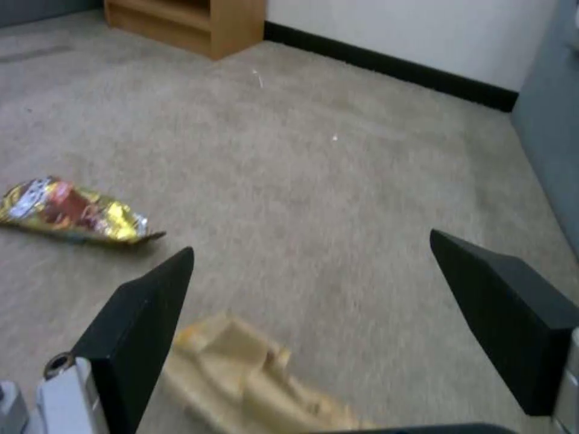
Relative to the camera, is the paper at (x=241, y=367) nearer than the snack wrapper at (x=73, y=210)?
yes
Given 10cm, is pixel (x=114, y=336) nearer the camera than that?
yes
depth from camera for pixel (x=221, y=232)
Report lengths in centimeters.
Roughly 37.5cm from the viewpoint.
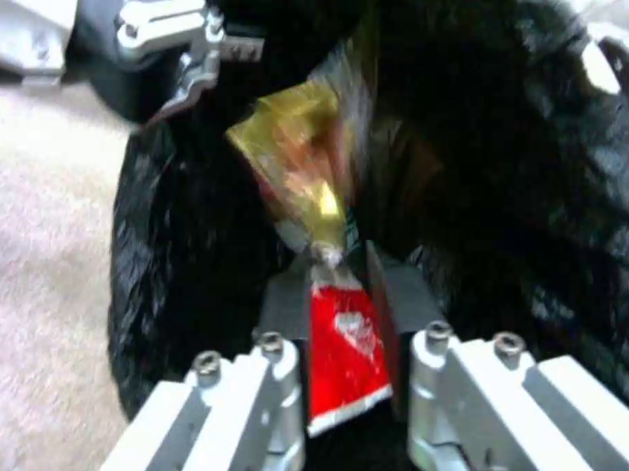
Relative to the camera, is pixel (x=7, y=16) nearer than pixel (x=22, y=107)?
yes
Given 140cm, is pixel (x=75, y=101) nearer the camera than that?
yes
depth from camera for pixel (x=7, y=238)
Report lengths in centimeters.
Roughly 49.4cm from the viewpoint.
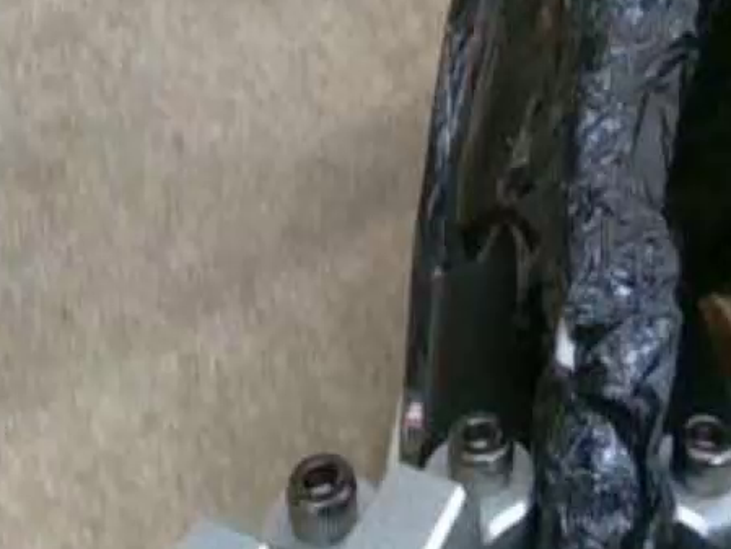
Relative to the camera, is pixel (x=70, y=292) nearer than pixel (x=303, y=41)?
yes
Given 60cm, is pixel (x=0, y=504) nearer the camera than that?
yes
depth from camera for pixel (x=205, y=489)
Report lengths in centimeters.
Roughly 31.2cm from the viewpoint.
